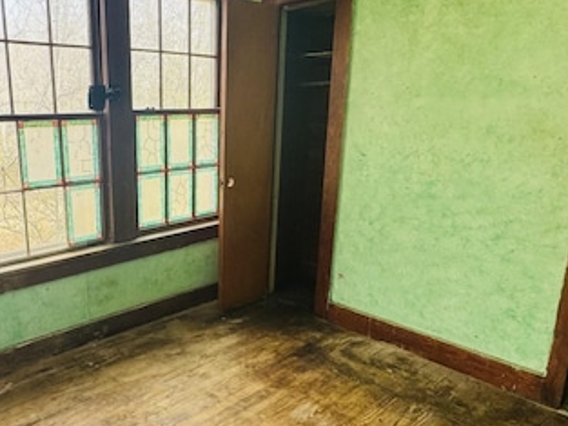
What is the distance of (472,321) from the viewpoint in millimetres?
2833

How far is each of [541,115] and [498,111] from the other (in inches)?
7.1

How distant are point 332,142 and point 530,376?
165cm

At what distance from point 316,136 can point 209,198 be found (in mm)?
1023

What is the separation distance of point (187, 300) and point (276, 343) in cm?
76

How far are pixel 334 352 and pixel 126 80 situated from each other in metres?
2.08

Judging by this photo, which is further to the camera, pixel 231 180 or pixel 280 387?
pixel 231 180

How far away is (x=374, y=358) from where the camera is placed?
9.66 feet

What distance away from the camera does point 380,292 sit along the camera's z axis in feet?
10.3

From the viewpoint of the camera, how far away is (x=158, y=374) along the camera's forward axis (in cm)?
248

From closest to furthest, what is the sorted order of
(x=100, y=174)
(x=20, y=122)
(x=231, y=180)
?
(x=20, y=122) → (x=100, y=174) → (x=231, y=180)

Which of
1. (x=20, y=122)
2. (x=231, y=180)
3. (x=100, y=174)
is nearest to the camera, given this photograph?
(x=20, y=122)

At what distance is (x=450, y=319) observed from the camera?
2.90 meters

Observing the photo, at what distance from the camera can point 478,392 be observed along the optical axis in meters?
2.70

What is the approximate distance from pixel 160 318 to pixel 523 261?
2.13 metres

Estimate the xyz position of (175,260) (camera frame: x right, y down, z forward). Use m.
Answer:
(-0.80, 0.34, 3.23)

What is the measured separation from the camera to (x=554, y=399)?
262cm

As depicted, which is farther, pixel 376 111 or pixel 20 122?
pixel 376 111

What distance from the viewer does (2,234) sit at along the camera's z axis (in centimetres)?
226

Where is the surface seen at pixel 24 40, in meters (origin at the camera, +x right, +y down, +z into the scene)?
(-1.36, -0.91, 2.22)

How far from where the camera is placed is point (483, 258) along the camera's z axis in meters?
2.77

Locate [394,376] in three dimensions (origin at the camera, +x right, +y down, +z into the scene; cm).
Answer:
(56, 91, 276)
